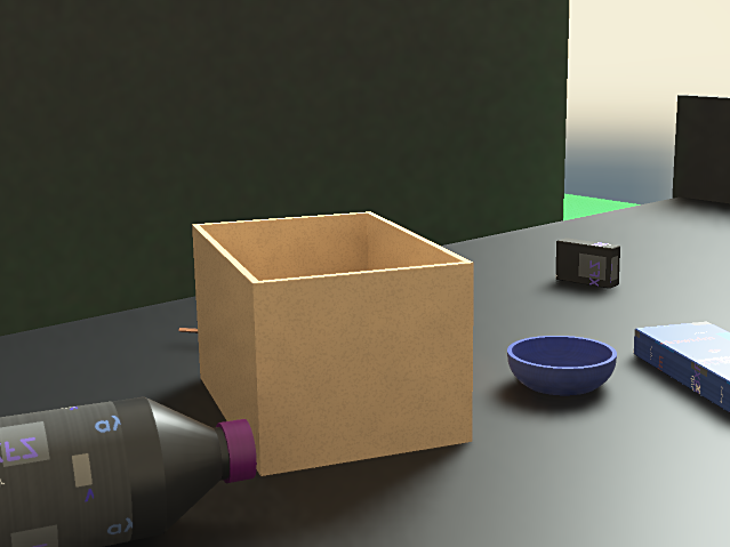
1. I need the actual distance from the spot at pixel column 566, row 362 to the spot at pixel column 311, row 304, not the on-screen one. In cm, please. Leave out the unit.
24.7
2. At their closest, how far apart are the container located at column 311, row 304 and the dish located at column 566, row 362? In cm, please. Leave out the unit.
6.2
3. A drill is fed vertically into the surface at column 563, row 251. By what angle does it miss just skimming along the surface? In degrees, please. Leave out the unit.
0
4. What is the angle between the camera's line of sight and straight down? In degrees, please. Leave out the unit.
77
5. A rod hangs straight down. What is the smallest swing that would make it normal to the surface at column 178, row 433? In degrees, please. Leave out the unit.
49
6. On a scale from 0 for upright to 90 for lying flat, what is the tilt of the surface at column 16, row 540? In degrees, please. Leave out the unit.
19
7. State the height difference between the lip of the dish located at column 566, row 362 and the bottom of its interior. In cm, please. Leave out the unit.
2.0
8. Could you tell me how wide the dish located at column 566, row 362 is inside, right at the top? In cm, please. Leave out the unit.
6.8
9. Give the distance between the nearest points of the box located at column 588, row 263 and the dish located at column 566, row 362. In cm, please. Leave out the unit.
23.5
